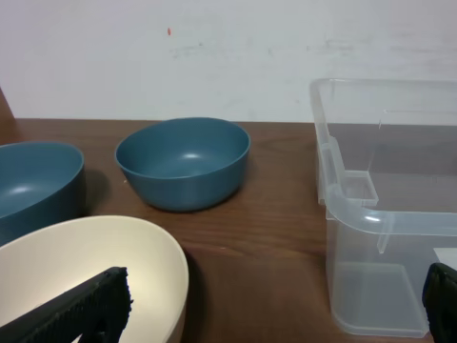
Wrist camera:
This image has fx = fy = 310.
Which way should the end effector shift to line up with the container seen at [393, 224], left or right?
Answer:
right
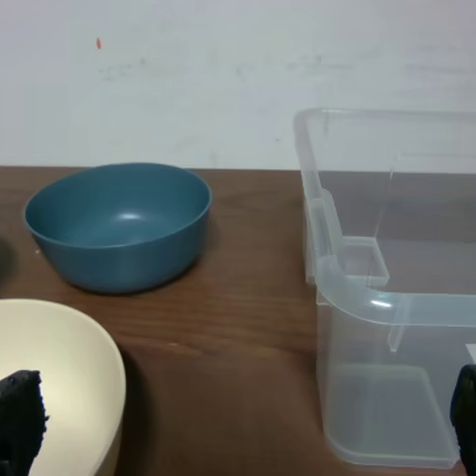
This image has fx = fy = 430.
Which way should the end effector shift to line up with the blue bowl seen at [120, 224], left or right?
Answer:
left
